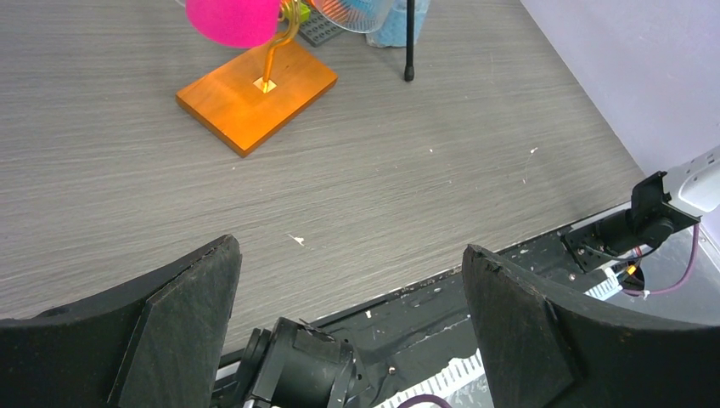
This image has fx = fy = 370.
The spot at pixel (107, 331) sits 0.071 meters from the camera.
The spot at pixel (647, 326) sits 0.063 meters from the camera.
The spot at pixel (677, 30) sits 0.725 meters from the camera.
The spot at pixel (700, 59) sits 0.706 meters from the camera.
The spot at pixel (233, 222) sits 0.446 meters from the camera.
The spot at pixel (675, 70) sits 0.742 meters from the camera.
